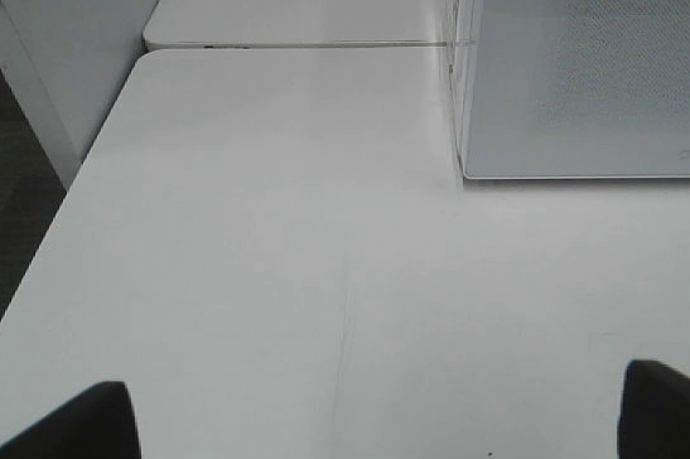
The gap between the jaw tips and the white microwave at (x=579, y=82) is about 402 mm.
